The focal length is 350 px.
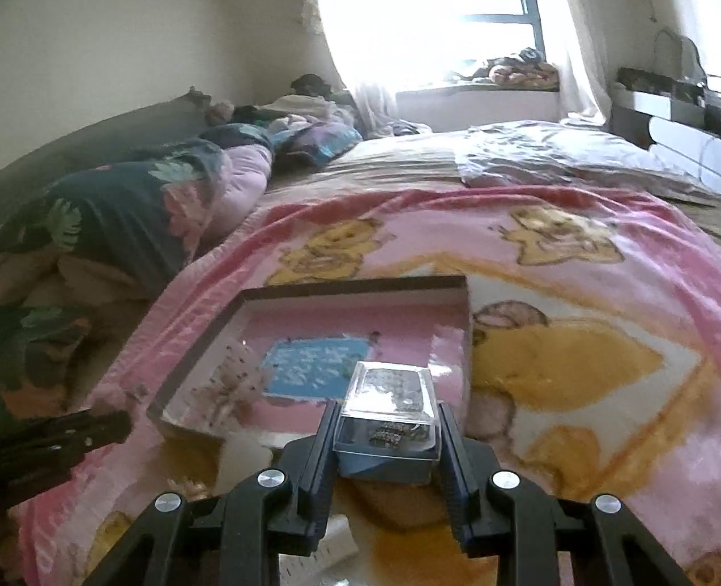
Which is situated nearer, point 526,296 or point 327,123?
point 526,296

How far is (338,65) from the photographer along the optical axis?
7.499 ft

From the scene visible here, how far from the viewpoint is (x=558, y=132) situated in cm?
118.6

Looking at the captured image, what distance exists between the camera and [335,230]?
0.643 m

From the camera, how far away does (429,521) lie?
190mm

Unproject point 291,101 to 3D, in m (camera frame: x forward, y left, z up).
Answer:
(2.151, 0.497, 1.347)

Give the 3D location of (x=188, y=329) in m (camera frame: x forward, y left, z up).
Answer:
(0.487, 0.264, -0.050)

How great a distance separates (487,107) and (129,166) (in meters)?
2.564

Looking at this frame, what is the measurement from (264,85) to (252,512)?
10.253 feet

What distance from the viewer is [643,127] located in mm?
1540

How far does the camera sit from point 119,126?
132.1 cm

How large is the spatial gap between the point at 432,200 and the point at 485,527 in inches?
25.74

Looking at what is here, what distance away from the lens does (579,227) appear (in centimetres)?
47.6

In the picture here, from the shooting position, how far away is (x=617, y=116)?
1.774 m

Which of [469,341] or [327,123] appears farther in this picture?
[327,123]

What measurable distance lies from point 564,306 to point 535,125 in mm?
1446

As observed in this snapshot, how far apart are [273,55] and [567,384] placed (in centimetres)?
309.2

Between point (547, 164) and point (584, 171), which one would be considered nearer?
point (584, 171)

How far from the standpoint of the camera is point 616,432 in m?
0.197

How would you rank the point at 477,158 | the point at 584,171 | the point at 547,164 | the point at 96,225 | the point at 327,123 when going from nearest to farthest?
the point at 96,225 → the point at 584,171 → the point at 547,164 → the point at 477,158 → the point at 327,123

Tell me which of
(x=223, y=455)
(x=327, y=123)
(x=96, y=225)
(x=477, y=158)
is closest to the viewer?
(x=223, y=455)

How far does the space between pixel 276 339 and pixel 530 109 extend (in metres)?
2.738

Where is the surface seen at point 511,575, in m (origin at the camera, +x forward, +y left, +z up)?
(0.041, -0.026, -0.049)
